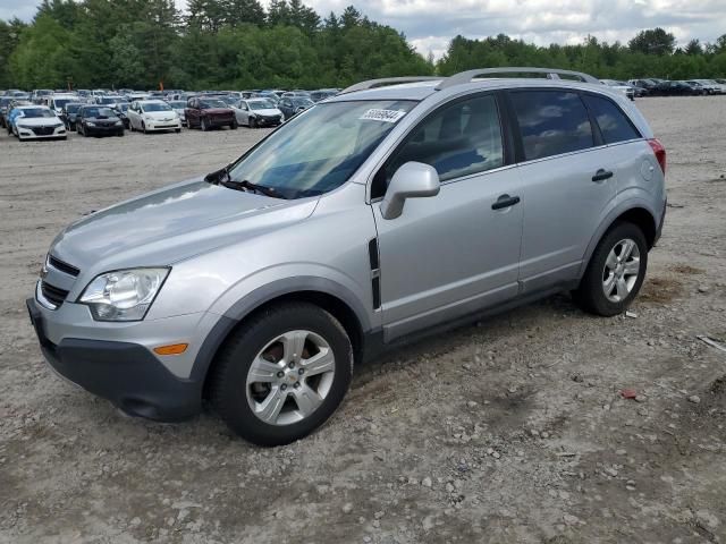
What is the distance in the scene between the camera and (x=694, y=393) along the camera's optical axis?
380 centimetres

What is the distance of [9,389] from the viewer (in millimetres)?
4078

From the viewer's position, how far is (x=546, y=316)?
200 inches

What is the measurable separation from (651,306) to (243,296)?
361 cm

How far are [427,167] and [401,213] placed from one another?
311mm

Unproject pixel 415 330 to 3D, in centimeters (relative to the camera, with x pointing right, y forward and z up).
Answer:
(31, 379, -34)

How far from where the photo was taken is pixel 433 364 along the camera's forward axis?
4.29m

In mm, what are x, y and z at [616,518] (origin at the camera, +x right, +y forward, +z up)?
(1080, 2764, -1051)

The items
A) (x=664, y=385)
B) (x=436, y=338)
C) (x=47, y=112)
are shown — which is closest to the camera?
(x=664, y=385)

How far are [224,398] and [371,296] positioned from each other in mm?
944

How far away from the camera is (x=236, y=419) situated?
314 cm

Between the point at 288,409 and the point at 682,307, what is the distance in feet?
11.3

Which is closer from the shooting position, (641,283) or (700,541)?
(700,541)

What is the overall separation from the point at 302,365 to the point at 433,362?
1.29 meters

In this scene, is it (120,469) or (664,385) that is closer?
(120,469)

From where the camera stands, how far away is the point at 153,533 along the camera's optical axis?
2777 millimetres

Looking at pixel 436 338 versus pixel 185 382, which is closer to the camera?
pixel 185 382

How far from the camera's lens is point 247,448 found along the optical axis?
11.1 ft

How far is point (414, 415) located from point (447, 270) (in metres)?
0.86

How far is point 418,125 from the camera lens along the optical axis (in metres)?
3.72

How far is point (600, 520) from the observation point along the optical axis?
108 inches

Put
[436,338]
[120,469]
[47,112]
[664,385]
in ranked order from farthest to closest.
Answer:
[47,112] → [436,338] → [664,385] → [120,469]

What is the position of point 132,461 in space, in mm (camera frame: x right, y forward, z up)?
(-1175, 3301, -967)
